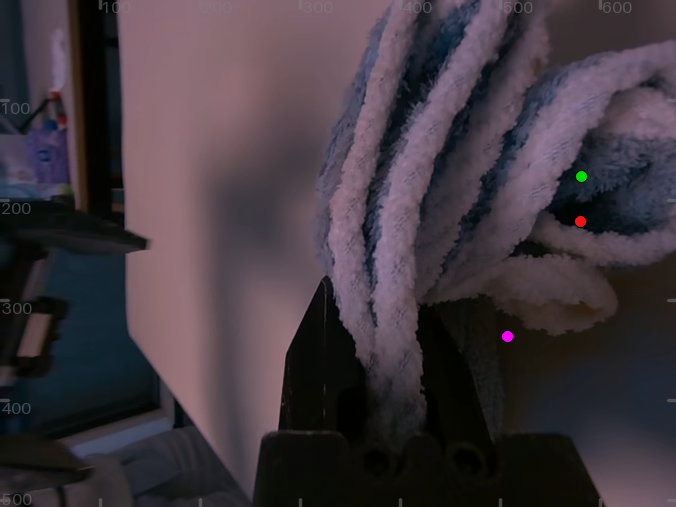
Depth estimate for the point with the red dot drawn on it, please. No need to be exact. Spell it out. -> Ten centimetres.
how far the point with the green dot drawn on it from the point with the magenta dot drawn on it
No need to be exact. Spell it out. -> Seven centimetres.
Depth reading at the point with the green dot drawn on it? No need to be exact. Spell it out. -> Nine centimetres.
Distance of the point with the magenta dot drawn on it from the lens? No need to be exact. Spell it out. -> Fourteen centimetres.
